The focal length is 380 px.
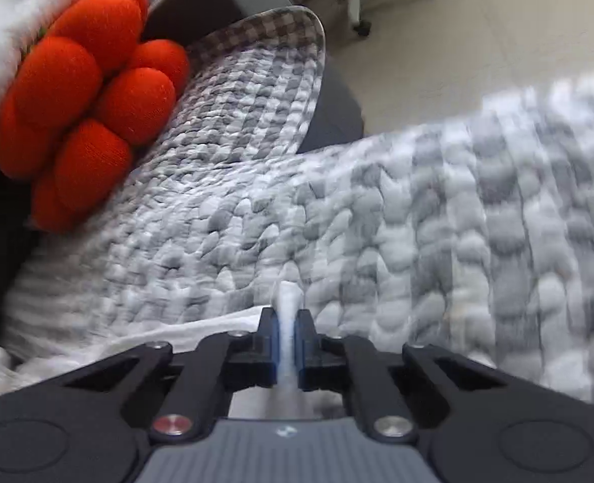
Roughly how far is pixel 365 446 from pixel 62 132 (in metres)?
0.544

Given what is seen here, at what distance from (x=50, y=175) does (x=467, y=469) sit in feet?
1.881

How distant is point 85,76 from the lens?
38.8 cm

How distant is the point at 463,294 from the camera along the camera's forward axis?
13.1 cm

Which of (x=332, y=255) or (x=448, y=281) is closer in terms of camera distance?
(x=448, y=281)

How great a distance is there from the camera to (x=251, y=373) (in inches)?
3.60

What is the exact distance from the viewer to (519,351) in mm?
108

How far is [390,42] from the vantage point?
1025 millimetres

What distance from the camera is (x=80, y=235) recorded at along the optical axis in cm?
46.4

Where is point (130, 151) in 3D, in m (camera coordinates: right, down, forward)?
(-0.221, -0.119, 0.454)

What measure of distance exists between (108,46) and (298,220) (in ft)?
1.316

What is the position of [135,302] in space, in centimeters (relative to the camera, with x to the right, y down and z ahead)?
(-11.4, 4.4, 24.8)

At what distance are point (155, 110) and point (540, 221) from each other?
0.459 metres

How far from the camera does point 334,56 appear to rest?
1161mm

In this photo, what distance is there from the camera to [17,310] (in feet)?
1.514

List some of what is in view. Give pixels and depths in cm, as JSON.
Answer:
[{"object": "shorts", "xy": [287, 295], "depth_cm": 15.6}]

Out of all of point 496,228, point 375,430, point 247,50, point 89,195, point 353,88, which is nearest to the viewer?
point 375,430

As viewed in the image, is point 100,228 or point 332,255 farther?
point 100,228
